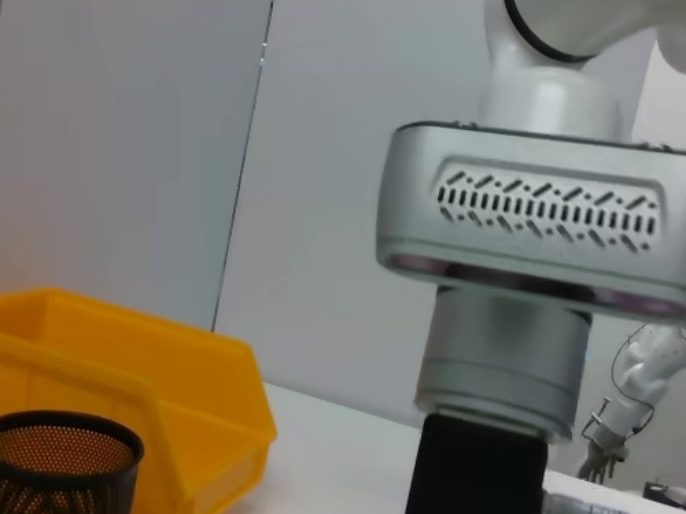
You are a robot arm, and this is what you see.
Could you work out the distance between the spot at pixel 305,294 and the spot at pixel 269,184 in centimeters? 13.1cm.
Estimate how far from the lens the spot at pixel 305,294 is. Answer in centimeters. 94.3cm.
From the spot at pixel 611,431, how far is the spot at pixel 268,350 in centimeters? 135.7cm.
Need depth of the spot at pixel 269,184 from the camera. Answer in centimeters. 94.6cm.
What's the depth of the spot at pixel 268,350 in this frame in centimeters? 95.9cm.
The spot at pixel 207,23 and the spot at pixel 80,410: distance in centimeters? 44.3cm.
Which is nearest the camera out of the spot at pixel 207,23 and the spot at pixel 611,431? The spot at pixel 207,23.
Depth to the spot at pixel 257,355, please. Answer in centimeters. 96.3cm.
